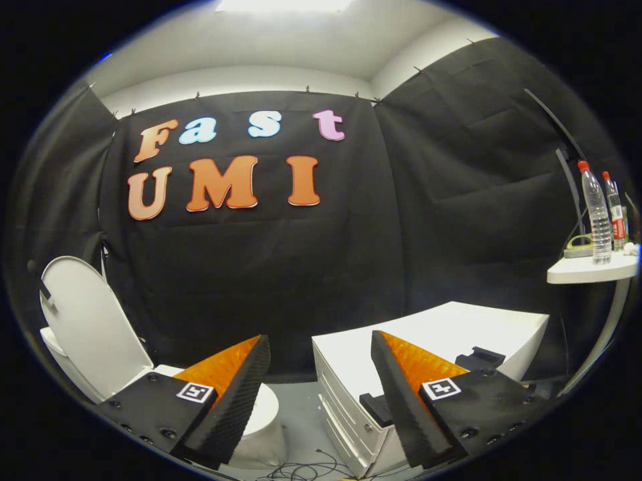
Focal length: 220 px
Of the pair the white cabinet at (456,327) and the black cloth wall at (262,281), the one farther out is the black cloth wall.
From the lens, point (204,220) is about 1.03 m away.
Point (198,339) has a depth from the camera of 1.01 m.
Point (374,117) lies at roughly 1.30 m from the camera.
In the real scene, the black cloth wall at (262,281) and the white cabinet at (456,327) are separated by 0.91 m, point to point.
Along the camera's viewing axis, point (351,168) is 1.21 m out.
